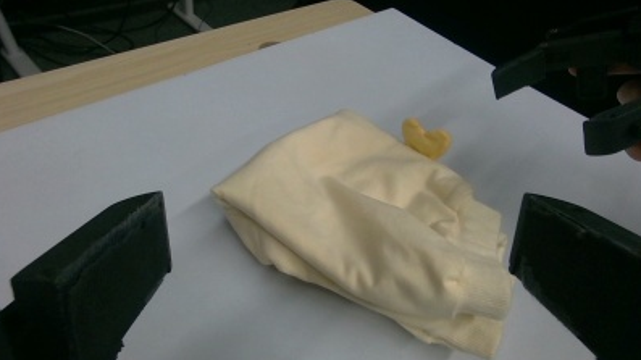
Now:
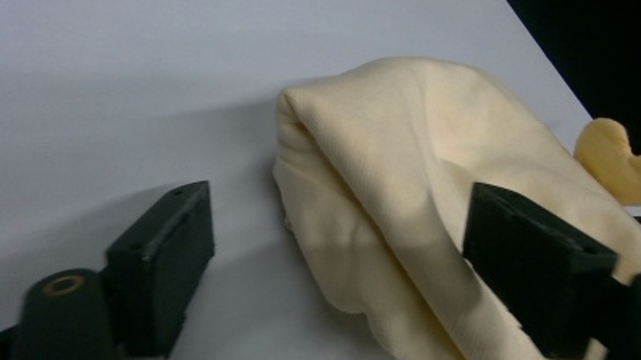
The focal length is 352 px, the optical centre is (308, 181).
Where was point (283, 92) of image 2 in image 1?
[211, 190]
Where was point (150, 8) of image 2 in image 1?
[155, 170]
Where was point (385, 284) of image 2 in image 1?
[270, 249]
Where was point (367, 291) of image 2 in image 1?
[265, 254]
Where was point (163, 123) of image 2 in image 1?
[175, 218]
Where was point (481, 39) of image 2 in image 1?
[374, 68]
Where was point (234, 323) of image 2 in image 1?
[225, 287]
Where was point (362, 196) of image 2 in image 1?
[248, 218]
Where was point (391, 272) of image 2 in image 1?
[271, 243]
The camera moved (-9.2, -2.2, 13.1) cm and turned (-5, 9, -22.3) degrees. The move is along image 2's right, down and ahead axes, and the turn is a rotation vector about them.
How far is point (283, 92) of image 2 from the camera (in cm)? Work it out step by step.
Same point in image 1: (211, 190)
Lens distortion: small
With the camera's turn undone = (211, 190) rotated by (5, -9, 22.3) degrees = (159, 109)
Parallax in x = 159 - 283 = -124 px
Pixels from centre = 159 - 308 = -149 px
Depth = (focal length * move right - pixels from centre * move ahead) / parallax = (352 * (-9.2) - (-149) * 13.1) / (-124) = (-3238.4 - (-1951.9)) / (-124) = -1286.5 / (-124) = 10.4 cm
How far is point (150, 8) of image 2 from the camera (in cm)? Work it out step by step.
Same point in image 1: (155, 170)
Lens distortion: small
With the camera's turn undone = (155, 170) rotated by (5, -9, 22.3) degrees = (106, 63)
Parallax in y = 63 - 8 = 55 px
Pixels from centre = 63 - 181 = -118 px
Depth = (focal length * move down - pixels from centre * move ahead) / parallax = (352 * (-2.2) - (-118) * 13.1) / 55 = (-774.4 - (-1545.8)) / 55 = 771.4 / 55 = 14.0 cm
